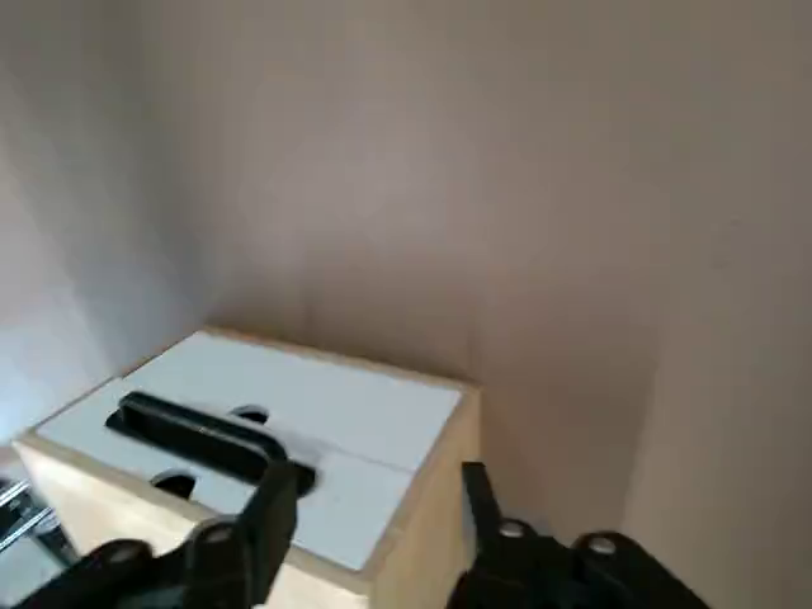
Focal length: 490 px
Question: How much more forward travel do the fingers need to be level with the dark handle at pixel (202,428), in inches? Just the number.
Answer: 7.8

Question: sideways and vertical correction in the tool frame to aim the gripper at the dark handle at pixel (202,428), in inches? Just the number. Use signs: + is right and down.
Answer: -5.6, 2.3

